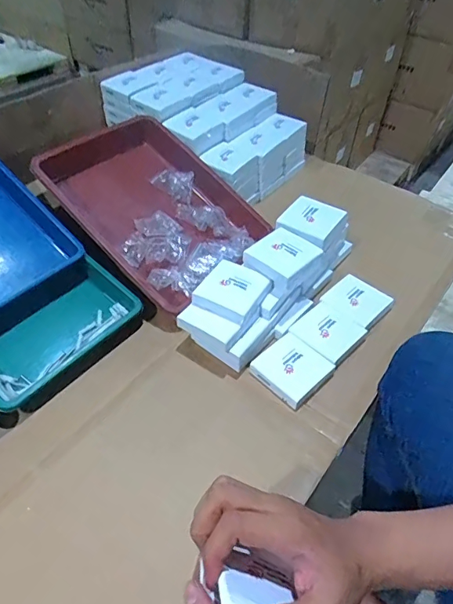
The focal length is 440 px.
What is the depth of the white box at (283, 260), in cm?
64.7
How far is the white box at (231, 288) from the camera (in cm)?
62.3
